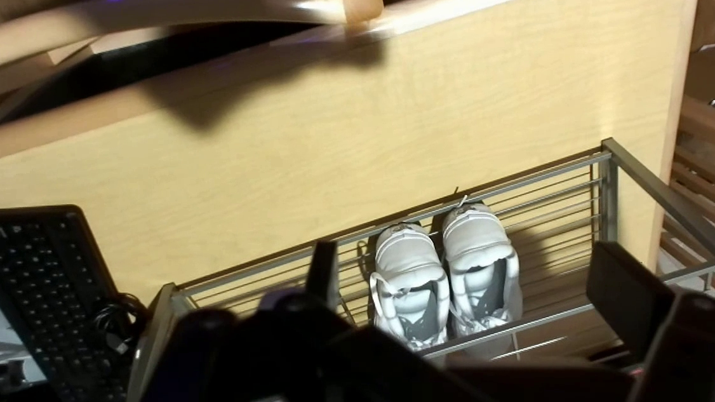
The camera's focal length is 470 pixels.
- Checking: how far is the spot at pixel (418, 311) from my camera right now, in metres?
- 0.567m, roughly.
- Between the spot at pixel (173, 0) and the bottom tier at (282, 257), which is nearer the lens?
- Should be the spot at pixel (173, 0).
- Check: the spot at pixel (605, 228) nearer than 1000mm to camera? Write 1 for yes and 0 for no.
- 1
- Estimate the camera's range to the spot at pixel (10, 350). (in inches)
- Estimated at 28.0in.
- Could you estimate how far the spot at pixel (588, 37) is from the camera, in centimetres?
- That's 50.7cm.
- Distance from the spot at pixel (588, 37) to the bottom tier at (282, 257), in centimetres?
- I'd say 46.3cm.
